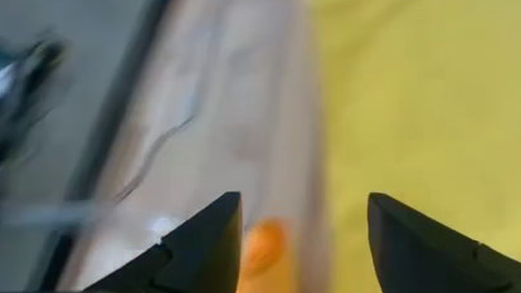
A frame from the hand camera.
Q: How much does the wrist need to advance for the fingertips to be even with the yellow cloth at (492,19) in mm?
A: 163 millimetres
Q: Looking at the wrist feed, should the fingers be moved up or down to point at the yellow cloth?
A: Up
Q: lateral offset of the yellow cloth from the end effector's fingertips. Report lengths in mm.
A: 127 millimetres to the right
